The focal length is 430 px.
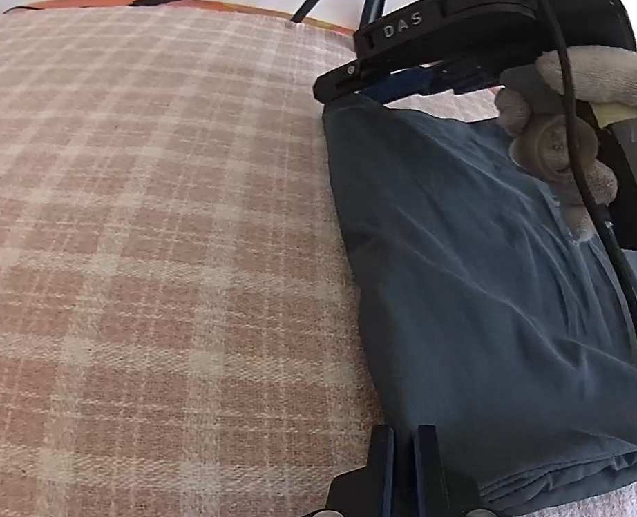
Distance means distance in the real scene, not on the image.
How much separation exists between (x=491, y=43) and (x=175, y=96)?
200mm

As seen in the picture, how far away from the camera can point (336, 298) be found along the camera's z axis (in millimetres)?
177

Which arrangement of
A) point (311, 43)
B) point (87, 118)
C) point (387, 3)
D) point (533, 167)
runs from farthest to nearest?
point (387, 3)
point (311, 43)
point (87, 118)
point (533, 167)

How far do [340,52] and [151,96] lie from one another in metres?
0.232

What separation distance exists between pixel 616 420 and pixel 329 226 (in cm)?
17.0

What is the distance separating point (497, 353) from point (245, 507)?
11.8 cm

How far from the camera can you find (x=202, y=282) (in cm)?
16.6

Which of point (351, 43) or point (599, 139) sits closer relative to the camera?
point (599, 139)

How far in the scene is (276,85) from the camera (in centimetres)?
31.2

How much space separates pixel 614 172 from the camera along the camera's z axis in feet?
0.512

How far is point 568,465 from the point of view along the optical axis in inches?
5.15

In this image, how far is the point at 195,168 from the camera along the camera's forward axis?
216 mm

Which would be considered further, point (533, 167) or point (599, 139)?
point (533, 167)

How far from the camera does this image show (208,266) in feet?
0.566

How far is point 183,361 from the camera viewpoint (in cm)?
14.0

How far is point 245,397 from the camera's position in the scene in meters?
0.136

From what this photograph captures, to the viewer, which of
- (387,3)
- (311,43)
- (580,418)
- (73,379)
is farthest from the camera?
(387,3)

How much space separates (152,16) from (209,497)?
465mm

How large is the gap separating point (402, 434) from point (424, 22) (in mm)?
168

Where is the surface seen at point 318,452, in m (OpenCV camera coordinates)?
(-0.002, 0.062, 0.128)

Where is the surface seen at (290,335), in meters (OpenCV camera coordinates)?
(-0.011, 0.029, 0.159)

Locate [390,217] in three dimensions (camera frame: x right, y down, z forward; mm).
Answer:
(34, -20, 202)

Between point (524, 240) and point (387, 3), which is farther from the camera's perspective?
point (387, 3)
